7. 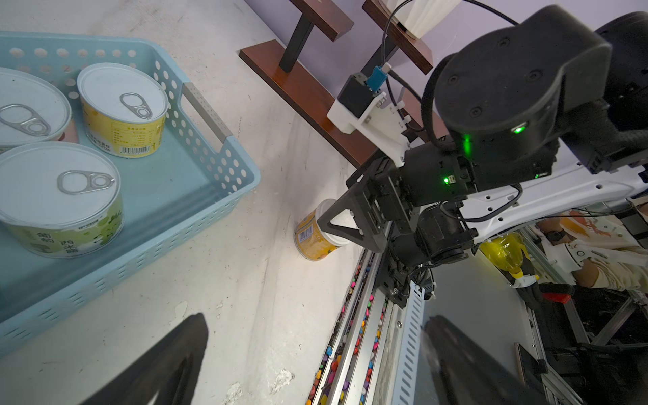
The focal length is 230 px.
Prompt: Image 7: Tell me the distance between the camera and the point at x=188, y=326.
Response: 3.4 inches

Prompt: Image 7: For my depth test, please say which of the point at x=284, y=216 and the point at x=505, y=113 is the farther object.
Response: the point at x=284, y=216

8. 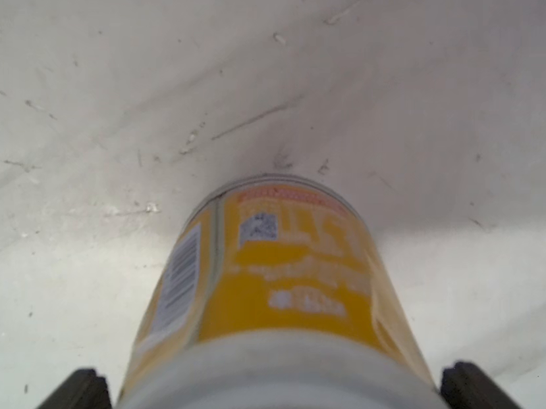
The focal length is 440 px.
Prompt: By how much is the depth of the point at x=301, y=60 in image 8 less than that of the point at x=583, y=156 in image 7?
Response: 1.7 inches

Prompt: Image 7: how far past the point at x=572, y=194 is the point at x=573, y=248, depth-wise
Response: 30.0 inches

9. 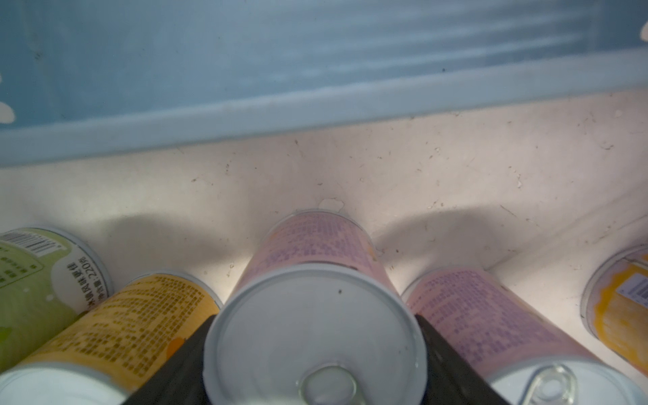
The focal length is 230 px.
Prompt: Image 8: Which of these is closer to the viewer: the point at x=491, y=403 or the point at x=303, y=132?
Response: the point at x=491, y=403

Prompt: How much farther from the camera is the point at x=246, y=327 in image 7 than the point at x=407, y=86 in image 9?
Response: 5.9 inches

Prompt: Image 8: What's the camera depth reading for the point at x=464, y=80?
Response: 4.8 inches

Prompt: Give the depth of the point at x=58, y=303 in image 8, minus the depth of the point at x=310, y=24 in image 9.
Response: 1.7 inches

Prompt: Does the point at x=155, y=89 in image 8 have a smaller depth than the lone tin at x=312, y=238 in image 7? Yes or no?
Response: yes

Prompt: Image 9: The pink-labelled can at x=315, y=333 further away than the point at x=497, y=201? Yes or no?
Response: no

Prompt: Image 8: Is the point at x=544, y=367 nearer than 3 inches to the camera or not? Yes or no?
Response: no

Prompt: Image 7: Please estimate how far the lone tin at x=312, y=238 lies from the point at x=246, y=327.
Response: 5.0 inches

